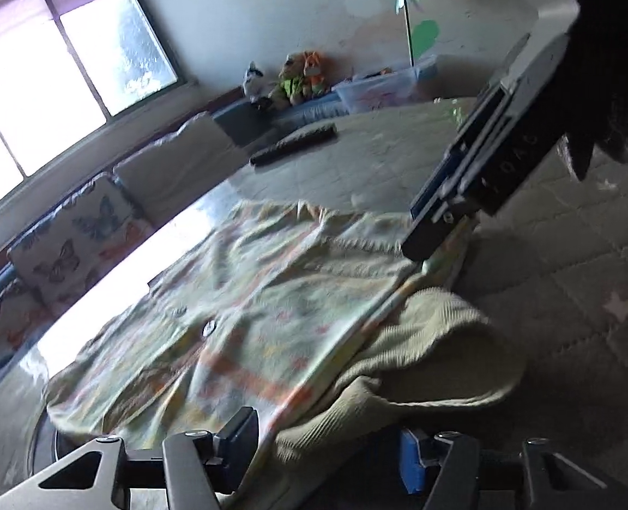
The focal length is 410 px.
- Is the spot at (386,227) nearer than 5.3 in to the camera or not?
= no
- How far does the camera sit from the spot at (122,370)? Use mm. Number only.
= 324
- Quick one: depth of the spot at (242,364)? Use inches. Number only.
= 9.0
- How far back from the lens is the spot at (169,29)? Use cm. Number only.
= 260.6
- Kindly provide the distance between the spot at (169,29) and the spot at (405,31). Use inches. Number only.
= 75.3
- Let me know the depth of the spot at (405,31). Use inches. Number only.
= 64.3
